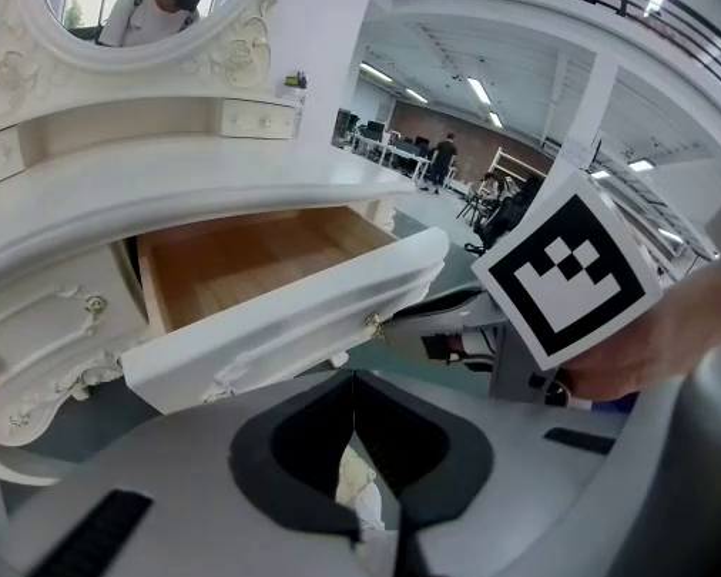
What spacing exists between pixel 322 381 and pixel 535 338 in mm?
95

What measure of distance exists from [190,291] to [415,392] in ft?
0.908

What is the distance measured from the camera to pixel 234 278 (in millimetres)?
265

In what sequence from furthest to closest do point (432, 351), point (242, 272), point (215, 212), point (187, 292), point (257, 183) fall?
point (242, 272), point (187, 292), point (257, 183), point (215, 212), point (432, 351)

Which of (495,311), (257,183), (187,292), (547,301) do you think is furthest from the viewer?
(187,292)

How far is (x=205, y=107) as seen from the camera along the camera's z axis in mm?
284

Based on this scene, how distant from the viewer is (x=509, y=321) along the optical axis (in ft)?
0.286

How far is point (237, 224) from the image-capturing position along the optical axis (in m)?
0.341

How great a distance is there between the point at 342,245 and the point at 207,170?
0.249 metres

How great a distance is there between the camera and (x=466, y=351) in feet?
0.432

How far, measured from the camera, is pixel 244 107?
0.308 meters

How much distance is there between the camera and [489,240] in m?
2.502

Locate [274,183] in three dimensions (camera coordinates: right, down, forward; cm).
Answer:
(-9.2, -11.2, 20.3)

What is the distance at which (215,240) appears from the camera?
30.2cm

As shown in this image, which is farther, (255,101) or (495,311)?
(255,101)

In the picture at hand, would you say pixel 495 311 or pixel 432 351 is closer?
pixel 495 311

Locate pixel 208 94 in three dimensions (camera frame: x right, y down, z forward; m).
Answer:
(-0.270, -0.344, 0.245)

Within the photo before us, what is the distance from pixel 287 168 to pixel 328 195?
0.077 meters

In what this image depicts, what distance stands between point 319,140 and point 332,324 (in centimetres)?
70.1

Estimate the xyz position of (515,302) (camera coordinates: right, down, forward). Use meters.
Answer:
(0.067, 0.007, 0.083)

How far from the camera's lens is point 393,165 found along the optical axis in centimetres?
521.3

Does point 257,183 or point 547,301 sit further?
point 257,183

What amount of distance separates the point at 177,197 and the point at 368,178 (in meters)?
0.272
